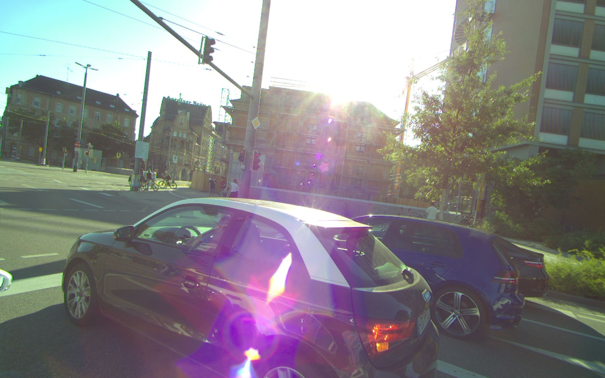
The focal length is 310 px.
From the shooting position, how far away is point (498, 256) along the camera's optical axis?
4118 mm

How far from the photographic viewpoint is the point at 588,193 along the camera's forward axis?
79.7ft

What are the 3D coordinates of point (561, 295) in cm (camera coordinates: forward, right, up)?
(746, 617, -226)

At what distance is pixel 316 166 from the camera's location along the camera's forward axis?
3702 centimetres

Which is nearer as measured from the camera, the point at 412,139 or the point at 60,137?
the point at 412,139

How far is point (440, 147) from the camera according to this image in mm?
10157

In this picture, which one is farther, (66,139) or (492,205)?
(66,139)

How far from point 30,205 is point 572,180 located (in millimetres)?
29939

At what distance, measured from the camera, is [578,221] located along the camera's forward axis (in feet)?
81.3

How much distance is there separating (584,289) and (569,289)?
280mm

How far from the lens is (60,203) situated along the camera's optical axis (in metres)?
12.4

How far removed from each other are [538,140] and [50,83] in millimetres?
97468

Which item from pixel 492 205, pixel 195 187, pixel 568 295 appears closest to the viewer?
pixel 568 295

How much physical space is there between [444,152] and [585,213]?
23.1m

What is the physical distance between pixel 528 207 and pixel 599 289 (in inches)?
819

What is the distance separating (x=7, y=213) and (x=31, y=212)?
2.34 feet

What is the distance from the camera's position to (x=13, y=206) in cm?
999

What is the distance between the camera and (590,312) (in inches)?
255

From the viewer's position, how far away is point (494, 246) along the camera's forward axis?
4.15 metres

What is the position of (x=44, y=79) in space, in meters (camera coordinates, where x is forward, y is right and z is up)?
(74.24, -62.01, 27.12)

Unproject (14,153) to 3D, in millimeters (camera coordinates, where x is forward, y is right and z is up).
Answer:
(69824, -65061, 9593)

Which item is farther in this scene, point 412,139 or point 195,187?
point 195,187

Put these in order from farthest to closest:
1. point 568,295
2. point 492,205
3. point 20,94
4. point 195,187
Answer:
point 20,94, point 195,187, point 492,205, point 568,295
